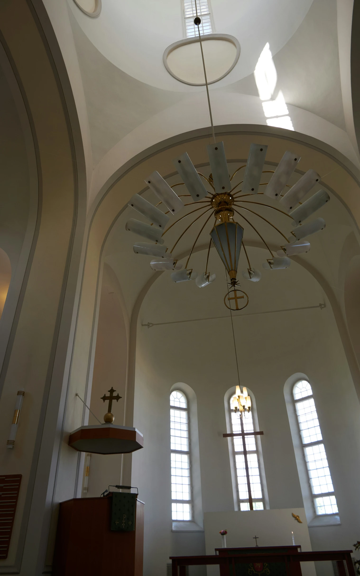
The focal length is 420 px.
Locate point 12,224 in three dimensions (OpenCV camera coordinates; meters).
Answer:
(-2.55, -0.96, 6.32)

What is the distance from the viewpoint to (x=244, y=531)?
26.9 feet

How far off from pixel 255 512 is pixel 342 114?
293 inches

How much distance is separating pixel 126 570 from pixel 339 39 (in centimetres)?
699

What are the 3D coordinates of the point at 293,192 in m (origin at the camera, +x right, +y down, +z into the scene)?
(1.16, -0.98, 4.26)

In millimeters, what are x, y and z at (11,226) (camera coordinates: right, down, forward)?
(-2562, -936, 6316)

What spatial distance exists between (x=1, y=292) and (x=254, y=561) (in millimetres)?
6084

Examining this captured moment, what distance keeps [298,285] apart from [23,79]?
24.1ft

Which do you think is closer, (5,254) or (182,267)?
(5,254)

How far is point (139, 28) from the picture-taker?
7.49 metres

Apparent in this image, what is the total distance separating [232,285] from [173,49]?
5282mm

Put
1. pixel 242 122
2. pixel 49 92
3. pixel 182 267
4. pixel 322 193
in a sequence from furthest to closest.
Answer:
pixel 182 267 → pixel 242 122 → pixel 49 92 → pixel 322 193

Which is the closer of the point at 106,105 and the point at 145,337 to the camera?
the point at 106,105

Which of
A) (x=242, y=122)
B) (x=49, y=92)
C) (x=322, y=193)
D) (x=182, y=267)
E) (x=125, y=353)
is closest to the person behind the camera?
(x=322, y=193)

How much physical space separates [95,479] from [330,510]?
4.98 metres

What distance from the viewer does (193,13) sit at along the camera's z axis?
7992 millimetres

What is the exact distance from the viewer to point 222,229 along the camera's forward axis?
14.9 feet

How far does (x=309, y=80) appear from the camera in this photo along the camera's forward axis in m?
6.42

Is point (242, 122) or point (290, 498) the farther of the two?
point (290, 498)

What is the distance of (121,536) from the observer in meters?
4.27

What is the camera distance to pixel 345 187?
20.9 ft

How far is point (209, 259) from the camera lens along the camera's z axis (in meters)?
10.5

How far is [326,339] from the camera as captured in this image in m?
9.69
